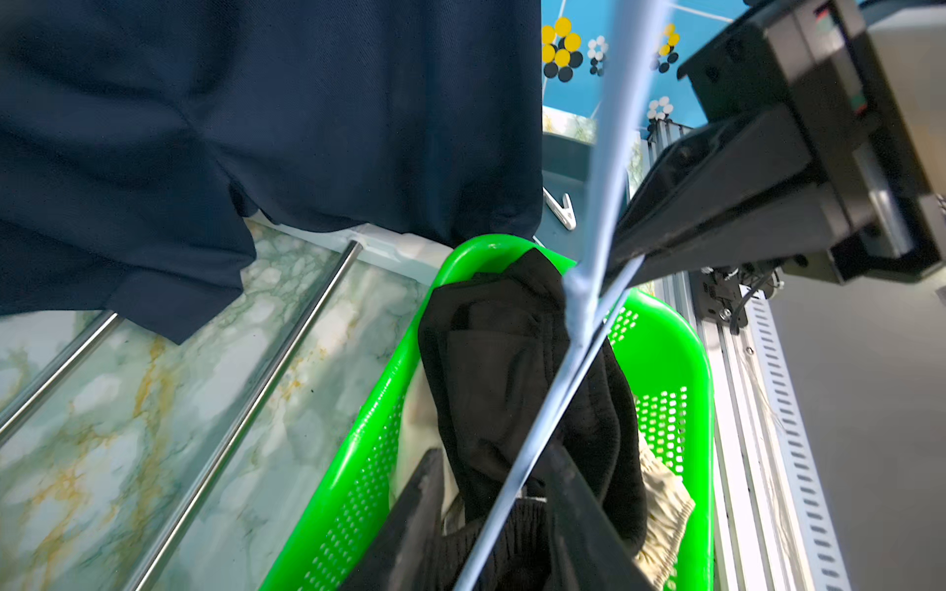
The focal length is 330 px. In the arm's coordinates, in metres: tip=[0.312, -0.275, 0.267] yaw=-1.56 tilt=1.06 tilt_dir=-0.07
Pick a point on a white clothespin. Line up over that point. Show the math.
White clothespin: pixel (560, 210)
Going straight down, the gripper lands at: (458, 489)
Gap right in the picture ≈ 0.140 m
Gap up in the picture ≈ 0.339 m
Picture right, in the arm's axes = (cos(yaw), sin(yaw)) = (cos(-1.56), sin(-1.56)) = (0.011, -1.000)
Picture up, in the arm's axes = (-sin(yaw), cos(yaw)) = (1.000, 0.011)
Move = gap right × picture right + gap up × picture up = 0.140 × (0.011, -1.000) + 0.339 × (1.000, 0.011) = (0.341, -0.136) m
Goal = tip + move = (0.312, -0.275) + (0.341, -0.136) = (0.653, -0.411) m
Distance to move = √(0.341² + (-0.136)²) = 0.367 m
Lined up already (within 0.02 m)? 0.367 ≥ 0.02, so no
